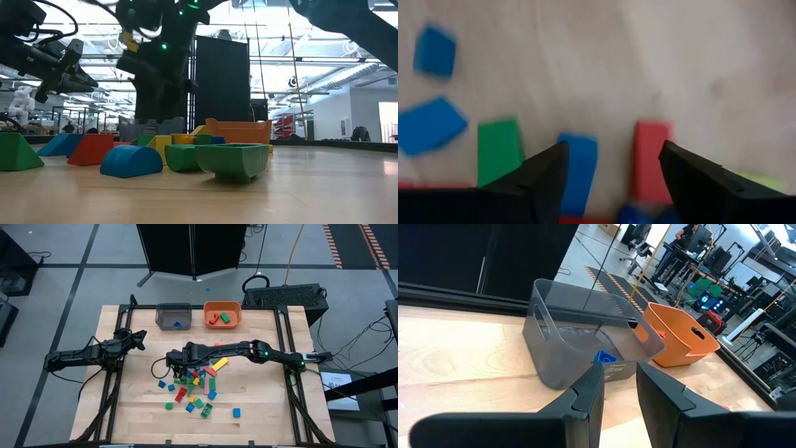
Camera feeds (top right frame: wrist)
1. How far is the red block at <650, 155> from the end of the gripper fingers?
5.0 cm
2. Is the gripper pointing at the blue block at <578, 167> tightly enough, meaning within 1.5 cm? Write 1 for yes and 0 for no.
0
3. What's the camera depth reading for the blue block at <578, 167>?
13.7 cm
